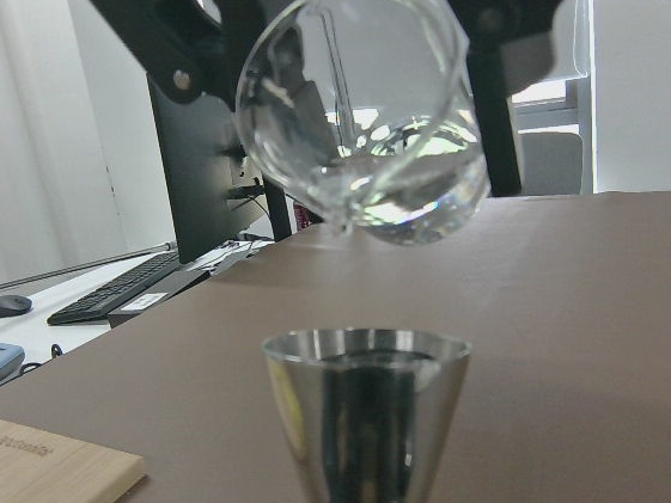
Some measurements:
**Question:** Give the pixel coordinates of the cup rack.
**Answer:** not in the image

**Question:** Please verify whether the lens is less than 7 centimetres from the jigger at (365, 429).
**Answer:** no

